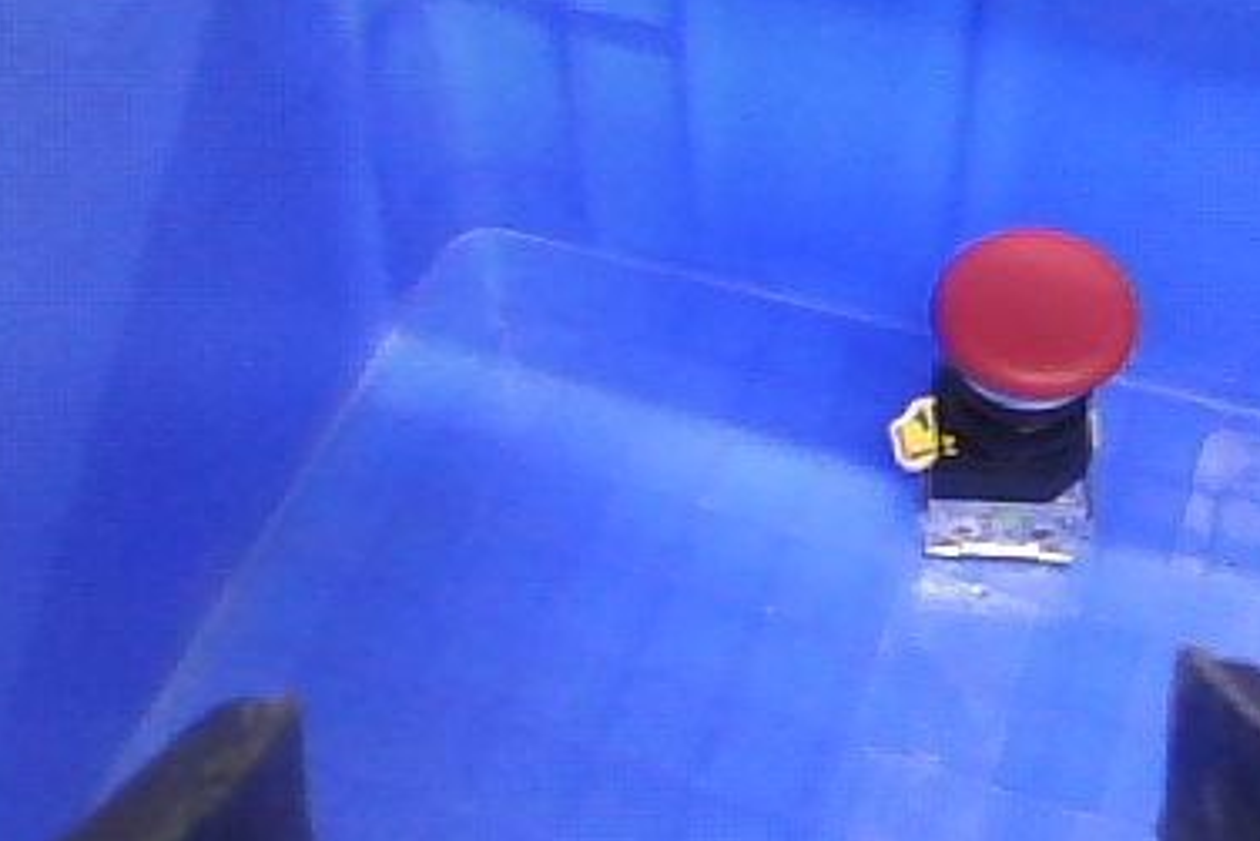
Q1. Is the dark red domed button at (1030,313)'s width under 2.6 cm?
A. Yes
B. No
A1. B. No

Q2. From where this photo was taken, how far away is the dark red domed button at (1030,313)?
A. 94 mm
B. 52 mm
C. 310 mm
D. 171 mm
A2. C. 310 mm

